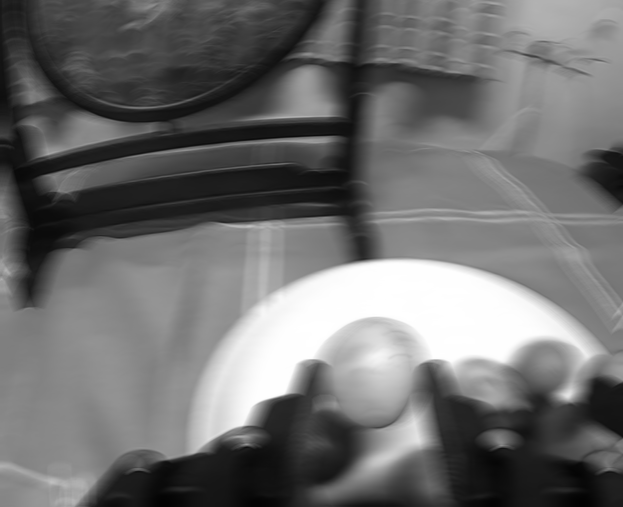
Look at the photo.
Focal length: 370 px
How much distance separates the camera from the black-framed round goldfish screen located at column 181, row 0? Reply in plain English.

Approximately 9.4 in.

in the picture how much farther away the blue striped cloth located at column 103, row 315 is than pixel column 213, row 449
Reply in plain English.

by 7.2 in

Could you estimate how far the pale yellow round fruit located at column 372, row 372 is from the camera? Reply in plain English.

It's 4.2 in away.

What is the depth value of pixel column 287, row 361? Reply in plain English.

Looks like 8.7 in.

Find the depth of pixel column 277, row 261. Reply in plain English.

Pixel column 277, row 261 sits about 13.0 in away.

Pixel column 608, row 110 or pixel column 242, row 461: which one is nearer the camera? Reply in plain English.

The nearer one is pixel column 242, row 461.

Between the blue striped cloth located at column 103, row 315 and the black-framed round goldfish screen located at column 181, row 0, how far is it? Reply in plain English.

10.4 in or so.

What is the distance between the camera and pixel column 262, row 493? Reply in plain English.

2.5 in or so.

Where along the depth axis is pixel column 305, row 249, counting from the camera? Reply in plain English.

Approximately 13.6 in.

